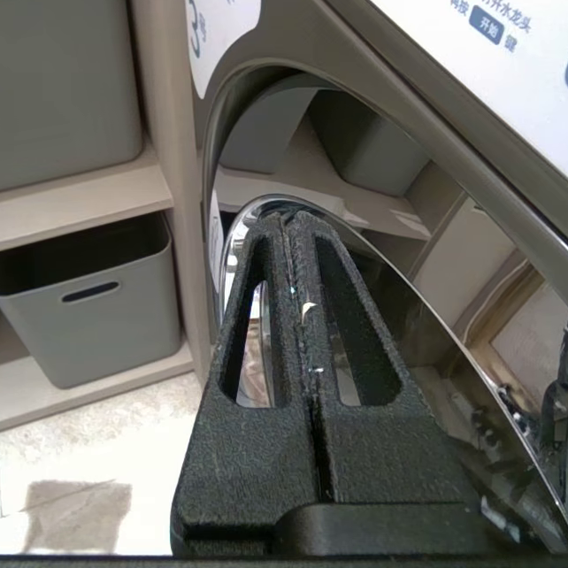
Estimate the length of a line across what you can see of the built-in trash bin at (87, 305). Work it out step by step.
Real size ≈ 23.9 cm
Opposite edges: (12, 325), (173, 283)
Size in the image = √((173 - 12)² + (325 - 283)²) = 166 px
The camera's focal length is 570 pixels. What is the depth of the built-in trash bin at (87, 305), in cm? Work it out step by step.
Depth = focal length · real size / size in the image = 570 · 23.9 / 166 = 82.1 cm
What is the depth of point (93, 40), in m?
0.609
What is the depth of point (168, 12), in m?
0.486
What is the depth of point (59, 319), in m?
0.837
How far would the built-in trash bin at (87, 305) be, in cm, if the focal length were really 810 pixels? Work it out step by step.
Depth = focal length · real size / size in the image = 810 · 23.9 / 166 = 116.6 cm
